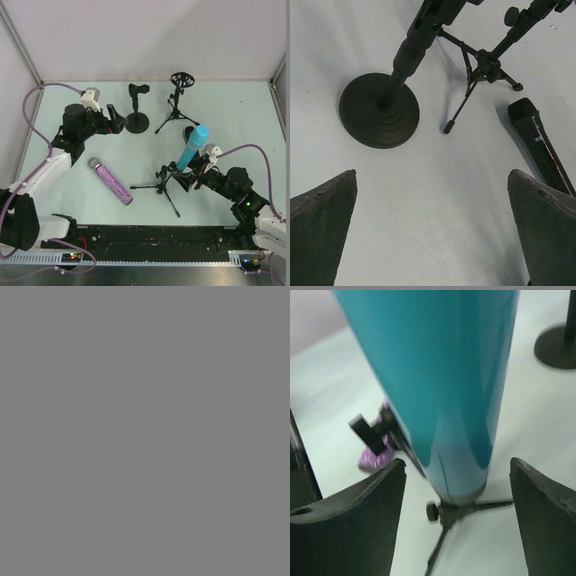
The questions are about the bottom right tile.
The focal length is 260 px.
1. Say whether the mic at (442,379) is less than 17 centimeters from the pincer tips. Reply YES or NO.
YES
